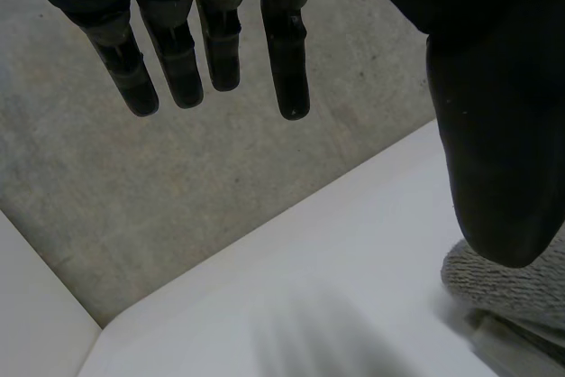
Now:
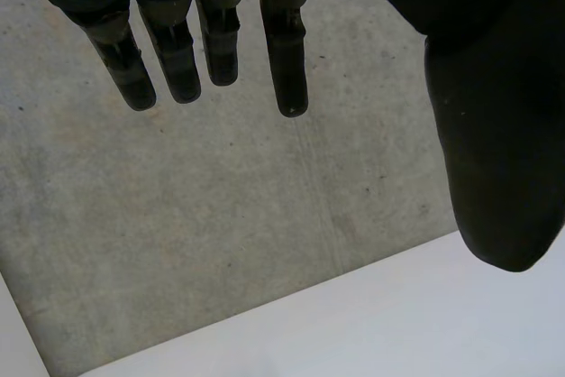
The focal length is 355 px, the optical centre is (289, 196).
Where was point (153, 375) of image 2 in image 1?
[186, 293]
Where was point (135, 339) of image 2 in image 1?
[163, 271]
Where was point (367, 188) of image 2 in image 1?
[361, 73]
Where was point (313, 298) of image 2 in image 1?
[327, 193]
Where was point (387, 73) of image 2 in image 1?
out of view
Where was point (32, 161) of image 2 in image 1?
[13, 112]
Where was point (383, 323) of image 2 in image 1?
[400, 189]
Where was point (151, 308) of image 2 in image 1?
[171, 238]
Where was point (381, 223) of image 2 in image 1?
[383, 107]
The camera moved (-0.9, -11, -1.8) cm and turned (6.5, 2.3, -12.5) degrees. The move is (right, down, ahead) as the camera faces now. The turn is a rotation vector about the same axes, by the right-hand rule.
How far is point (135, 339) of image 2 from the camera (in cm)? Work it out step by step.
In image 1: (163, 271)
Lens distortion: small
Corrected for the turn = (163, 271) rotated by (-6.5, -2.3, 12.5) degrees = (125, 283)
Disparity in y = 283 - 339 = -56 px
Pixels from centre = 283 - 196 = 87 px
Depth = (focal length · move down - pixels from centre · move ahead) / disparity = (355 · (-11) - 87 · (-1.8)) / (-56) = (-3905 - (-156.6)) / (-56) = -3748.4 / (-56) = 66.9 cm
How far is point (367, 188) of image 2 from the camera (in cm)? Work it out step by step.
In image 1: (361, 73)
Lens distortion: small
Corrected for the turn = (361, 73) rotated by (-6.5, -2.3, 12.5) degrees = (364, 133)
Disparity in y = 133 - 188 = -55 px
Pixels from centre = 133 - 196 = -63 px
Depth = (focal length · move down - pixels from centre · move ahead) / disparity = (355 · (-11) - (-63) · (-1.8)) / (-55) = (-3905 - 113.4) / (-55) = -4018.4 / (-55) = 73.1 cm
